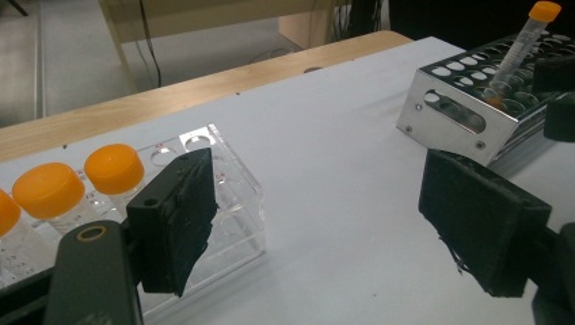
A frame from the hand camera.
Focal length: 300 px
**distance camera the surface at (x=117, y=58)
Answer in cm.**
189.7

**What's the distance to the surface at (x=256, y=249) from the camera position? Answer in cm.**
22.2

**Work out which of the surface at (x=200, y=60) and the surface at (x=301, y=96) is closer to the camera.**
surface at (x=301, y=96)

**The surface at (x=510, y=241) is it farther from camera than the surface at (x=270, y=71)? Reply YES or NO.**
NO

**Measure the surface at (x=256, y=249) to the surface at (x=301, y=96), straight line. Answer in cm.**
22.5

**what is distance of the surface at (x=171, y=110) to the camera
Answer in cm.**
38.8

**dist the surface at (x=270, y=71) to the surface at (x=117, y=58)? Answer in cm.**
186.2

